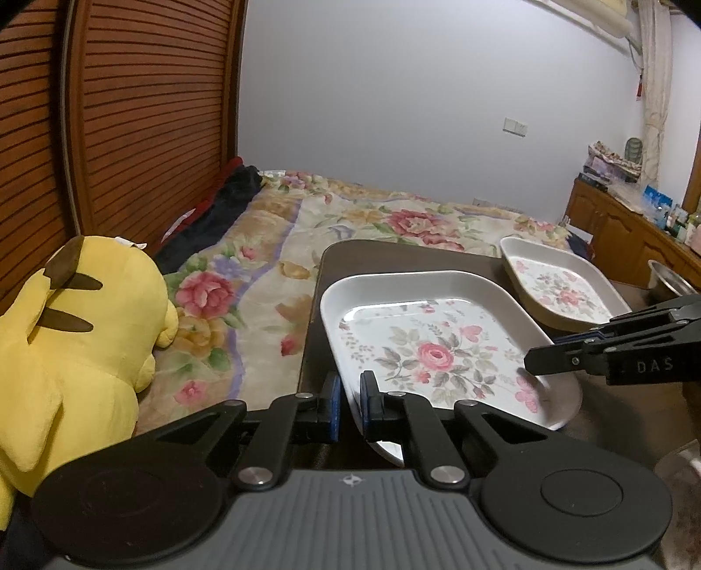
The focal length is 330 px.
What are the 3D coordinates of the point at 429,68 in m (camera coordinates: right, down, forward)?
(0.444, -1.406, 1.534)

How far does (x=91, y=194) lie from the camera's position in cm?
41.8

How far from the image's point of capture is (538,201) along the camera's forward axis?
199.0cm

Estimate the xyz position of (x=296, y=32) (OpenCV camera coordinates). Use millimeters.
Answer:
(-341, -1604, 1407)

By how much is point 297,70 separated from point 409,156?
89.0cm

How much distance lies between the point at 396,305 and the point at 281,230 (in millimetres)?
711

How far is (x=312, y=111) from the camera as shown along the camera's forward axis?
172.0cm

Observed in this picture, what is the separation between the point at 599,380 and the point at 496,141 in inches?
81.06

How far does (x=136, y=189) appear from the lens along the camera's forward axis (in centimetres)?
56.2

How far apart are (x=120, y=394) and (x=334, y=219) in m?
0.827

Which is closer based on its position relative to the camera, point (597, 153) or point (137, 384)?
point (137, 384)

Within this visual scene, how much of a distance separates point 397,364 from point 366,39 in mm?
2015

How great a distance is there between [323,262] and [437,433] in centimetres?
23.4

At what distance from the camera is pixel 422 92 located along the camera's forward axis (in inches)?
64.20

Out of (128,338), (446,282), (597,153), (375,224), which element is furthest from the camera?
(597,153)

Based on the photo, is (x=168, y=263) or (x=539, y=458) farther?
(x=168, y=263)

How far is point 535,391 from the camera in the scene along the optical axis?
0.185 meters

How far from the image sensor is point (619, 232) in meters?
1.420

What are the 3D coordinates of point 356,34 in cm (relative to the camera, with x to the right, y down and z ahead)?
(1.1, -157.2, 141.9)

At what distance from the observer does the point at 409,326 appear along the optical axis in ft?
0.715

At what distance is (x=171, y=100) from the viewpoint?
0.589 m

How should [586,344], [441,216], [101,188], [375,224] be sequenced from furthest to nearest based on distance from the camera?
[441,216], [375,224], [101,188], [586,344]

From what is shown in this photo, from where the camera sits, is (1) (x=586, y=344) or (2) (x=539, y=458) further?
(1) (x=586, y=344)
